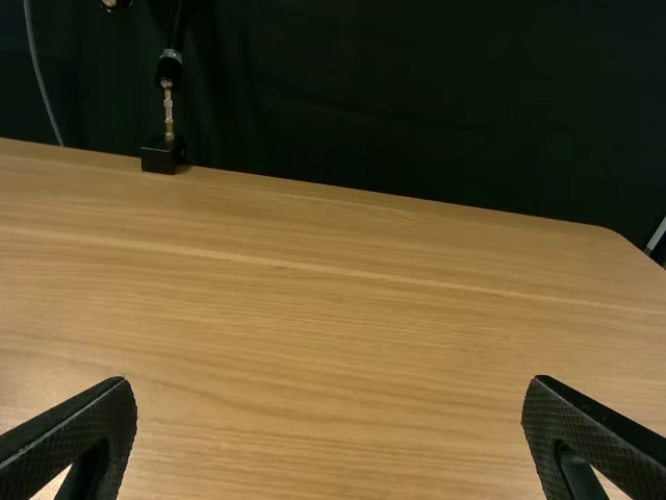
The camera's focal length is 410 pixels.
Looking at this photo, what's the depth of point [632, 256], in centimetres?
Roughly 55.6 centimetres.
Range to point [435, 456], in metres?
Roughly 0.254 metres.
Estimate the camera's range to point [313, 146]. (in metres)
Roughly 0.701 metres.
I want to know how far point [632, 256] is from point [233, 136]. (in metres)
Roughly 0.637 metres.
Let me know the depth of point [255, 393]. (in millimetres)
Roughly 276 millimetres.
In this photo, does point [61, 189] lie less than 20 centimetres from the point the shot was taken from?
No.
